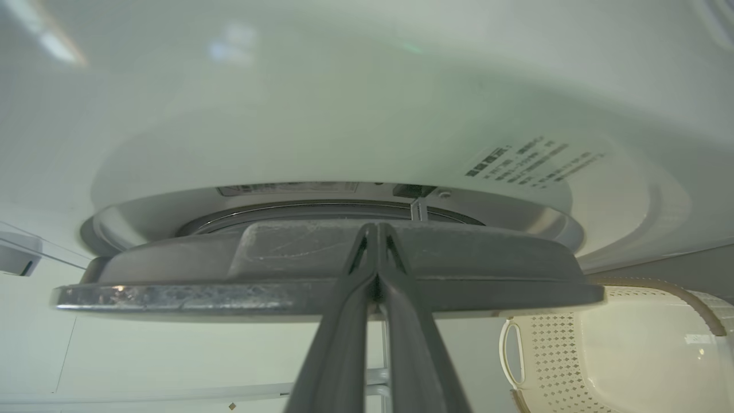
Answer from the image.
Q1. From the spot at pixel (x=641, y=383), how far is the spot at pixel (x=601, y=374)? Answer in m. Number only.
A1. 0.059

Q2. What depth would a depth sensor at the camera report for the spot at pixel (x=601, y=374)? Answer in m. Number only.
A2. 0.432

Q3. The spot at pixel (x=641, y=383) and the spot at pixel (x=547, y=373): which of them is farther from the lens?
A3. spot at pixel (x=547, y=373)

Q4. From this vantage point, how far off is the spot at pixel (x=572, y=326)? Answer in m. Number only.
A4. 0.461

